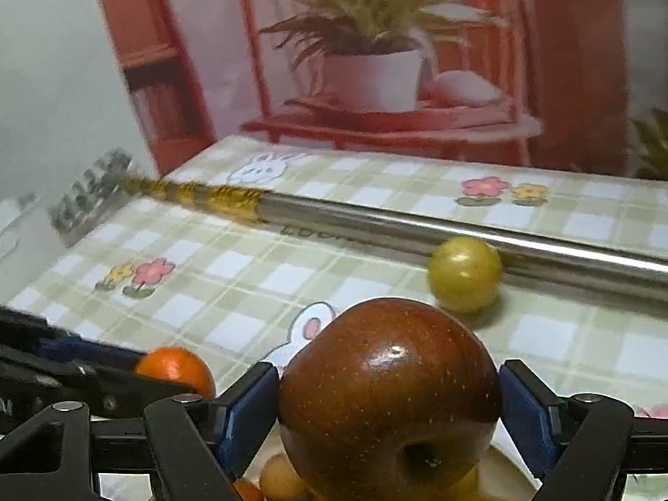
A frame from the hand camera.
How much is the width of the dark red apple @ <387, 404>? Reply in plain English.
I'd estimate 5.7 cm.
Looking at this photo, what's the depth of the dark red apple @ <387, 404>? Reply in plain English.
Approximately 11.9 cm.
